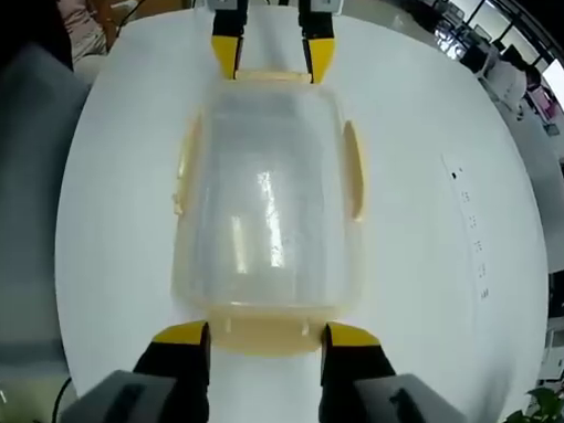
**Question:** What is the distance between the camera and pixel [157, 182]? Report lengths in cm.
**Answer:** ~22.5 centimetres

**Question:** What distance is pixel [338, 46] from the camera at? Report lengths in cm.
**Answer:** ~37.1 centimetres

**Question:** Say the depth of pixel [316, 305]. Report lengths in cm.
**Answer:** ~21.7 centimetres

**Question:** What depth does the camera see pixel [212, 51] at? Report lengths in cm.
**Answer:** ~30.5 centimetres

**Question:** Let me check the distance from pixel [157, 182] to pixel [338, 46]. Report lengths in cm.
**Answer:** ~41.7 centimetres

